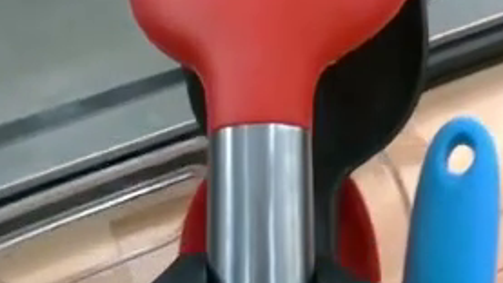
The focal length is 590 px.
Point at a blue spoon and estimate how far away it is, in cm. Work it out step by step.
Location: (453, 247)
Edge pixels: (411, 228), (497, 237)
Apparent size = √((497 − 411)² + (237 − 228)²) = 86 px
True size ≈ 2.3 cm
Distance from the camera = focal length × true size ÷ apparent size = 590 × 2.3 ÷ 86 = 15.8 cm
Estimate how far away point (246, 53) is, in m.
0.101
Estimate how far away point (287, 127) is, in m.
0.098
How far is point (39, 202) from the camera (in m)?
0.298
